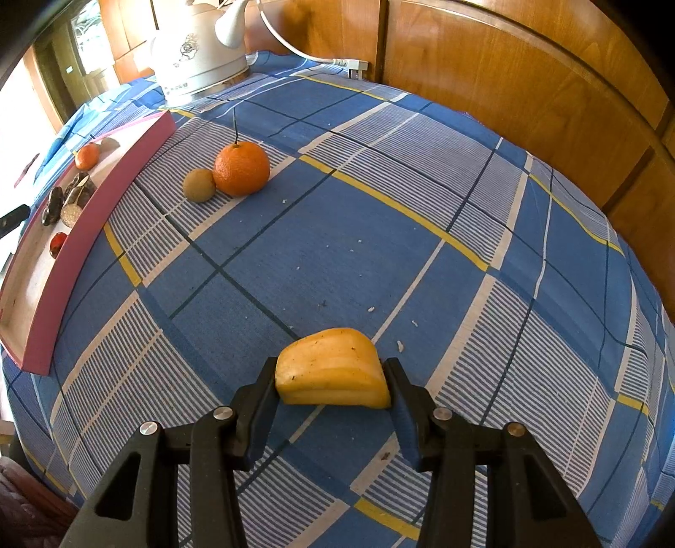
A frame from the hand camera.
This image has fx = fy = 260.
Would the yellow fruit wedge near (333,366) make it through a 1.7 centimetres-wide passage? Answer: No.
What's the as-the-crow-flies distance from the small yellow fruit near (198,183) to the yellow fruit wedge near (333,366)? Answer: Around 15.2 centimetres, point to point.
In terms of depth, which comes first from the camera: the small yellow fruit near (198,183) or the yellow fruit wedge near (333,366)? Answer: The yellow fruit wedge is nearer.
